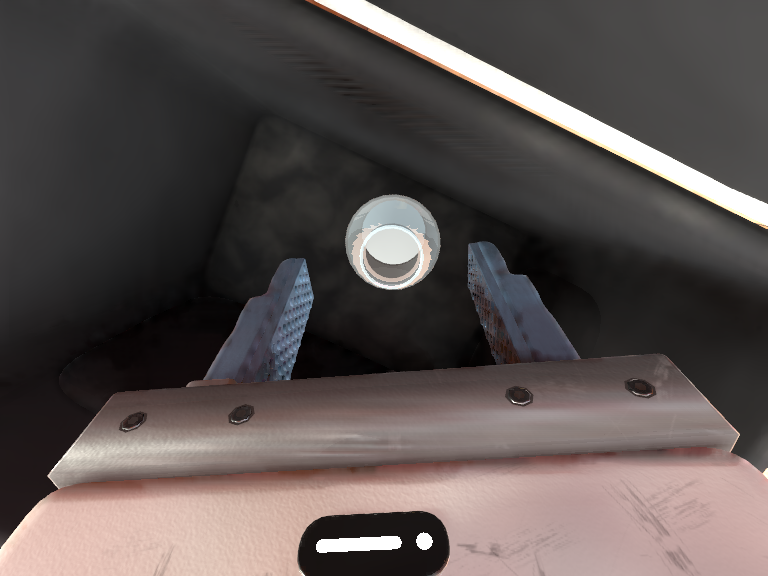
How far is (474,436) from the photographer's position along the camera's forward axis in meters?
0.06

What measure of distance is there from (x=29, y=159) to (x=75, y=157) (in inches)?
1.08

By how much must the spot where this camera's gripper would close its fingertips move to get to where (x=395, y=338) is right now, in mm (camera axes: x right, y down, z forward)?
(12, 68, 306)

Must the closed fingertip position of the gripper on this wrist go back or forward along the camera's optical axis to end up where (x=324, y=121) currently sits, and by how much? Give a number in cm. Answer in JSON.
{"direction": "forward", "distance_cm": 11.8}

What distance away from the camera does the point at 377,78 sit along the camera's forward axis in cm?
12.0

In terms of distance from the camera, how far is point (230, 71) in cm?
25.0

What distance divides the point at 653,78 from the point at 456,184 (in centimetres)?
20.3

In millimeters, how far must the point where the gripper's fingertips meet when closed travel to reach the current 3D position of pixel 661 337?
149

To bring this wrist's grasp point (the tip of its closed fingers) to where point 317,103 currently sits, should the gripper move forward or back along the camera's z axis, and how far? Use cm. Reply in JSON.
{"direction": "forward", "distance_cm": 5.1}

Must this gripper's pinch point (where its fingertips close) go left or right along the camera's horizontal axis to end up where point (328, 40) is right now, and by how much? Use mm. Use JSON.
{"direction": "left", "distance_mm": 18}

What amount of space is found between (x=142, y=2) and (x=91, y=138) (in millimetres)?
95

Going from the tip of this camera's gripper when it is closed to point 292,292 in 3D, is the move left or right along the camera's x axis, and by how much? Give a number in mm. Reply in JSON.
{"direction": "left", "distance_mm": 34}

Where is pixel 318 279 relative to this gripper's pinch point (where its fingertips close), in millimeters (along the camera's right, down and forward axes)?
(-78, -3, 293)

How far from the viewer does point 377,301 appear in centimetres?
46.1

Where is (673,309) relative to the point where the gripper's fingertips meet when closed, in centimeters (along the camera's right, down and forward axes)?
(14.7, 1.8, 3.7)

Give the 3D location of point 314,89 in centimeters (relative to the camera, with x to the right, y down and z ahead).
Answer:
(-3.2, -9.1, 17.9)

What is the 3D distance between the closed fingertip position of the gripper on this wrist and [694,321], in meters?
0.15

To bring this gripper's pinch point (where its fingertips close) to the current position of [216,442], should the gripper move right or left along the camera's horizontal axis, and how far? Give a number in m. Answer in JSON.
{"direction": "left", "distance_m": 0.030}

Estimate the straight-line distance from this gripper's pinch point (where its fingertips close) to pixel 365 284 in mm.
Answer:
294

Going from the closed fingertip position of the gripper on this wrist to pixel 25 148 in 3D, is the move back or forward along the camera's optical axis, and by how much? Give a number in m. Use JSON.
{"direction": "forward", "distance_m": 0.025}
